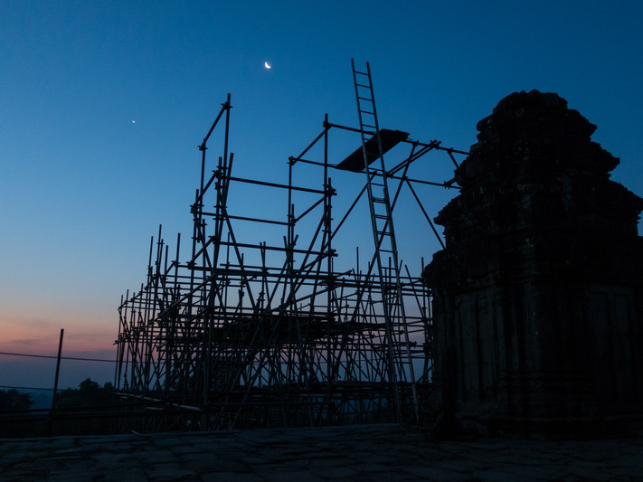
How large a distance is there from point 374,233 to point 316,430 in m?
3.77

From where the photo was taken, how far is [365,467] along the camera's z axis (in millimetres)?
5002

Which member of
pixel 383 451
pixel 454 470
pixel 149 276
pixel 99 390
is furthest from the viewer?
pixel 99 390

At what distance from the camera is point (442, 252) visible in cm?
969

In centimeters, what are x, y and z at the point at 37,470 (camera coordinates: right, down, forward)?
(-258, 209, 488)

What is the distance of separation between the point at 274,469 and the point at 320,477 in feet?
1.86

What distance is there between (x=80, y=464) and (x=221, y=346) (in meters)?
11.5

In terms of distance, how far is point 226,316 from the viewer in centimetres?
1482

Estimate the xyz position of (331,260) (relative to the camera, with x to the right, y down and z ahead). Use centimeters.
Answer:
(27, 53, 1430)

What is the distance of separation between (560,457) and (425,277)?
15.3 feet

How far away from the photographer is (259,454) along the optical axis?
590cm

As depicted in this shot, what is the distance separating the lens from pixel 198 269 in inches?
461

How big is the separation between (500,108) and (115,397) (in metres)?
23.6

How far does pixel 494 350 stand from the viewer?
8285 mm

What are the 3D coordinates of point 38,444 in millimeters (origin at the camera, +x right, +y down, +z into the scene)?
(-3617, 2601, 6859)

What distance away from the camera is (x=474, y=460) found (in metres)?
5.39

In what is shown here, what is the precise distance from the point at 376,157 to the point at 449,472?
882cm

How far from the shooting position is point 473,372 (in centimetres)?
864

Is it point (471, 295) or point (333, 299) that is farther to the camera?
point (333, 299)

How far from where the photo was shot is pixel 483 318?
8.65 m

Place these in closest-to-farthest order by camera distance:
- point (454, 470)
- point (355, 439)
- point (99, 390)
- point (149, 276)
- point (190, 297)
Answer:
point (454, 470)
point (355, 439)
point (190, 297)
point (149, 276)
point (99, 390)

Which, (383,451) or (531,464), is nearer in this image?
(531,464)

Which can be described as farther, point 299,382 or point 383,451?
point 299,382
